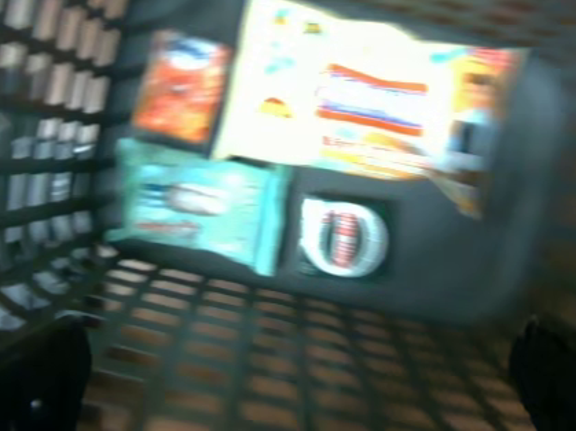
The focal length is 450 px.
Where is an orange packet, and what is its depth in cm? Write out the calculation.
Location: (180, 85)
Edge pixels: (169, 138), (196, 37)
Apparent span = √((196 - 169)² + (138 - 37)²) = 105 px
Actual span ≈ 7.6 cm
Depth = focal length · actual span / apparent span = 450 · 7.6 / 105 = 32.6 cm
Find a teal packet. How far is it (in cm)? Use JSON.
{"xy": [194, 212], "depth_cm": 33.0}
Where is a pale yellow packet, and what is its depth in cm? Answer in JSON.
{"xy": [366, 100], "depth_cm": 33.2}
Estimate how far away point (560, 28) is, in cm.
30.8
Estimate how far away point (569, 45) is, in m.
0.32
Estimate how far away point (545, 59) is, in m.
0.35
